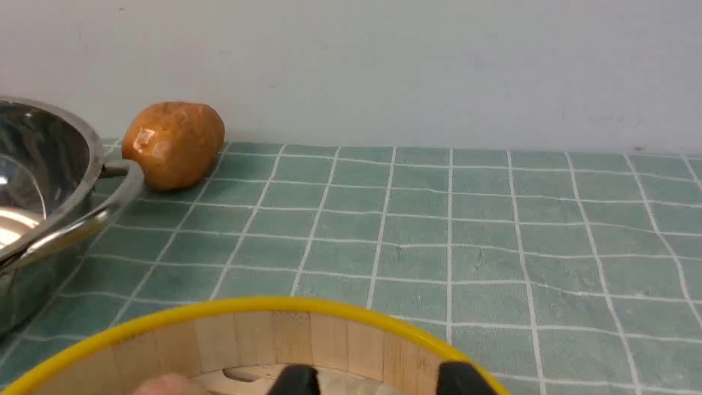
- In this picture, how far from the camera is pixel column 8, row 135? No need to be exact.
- Approximately 49 centimeters.
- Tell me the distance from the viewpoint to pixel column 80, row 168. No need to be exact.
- Approximately 44 centimeters.
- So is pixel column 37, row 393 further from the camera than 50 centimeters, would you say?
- No.
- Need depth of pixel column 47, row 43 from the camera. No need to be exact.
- Approximately 60 centimeters.
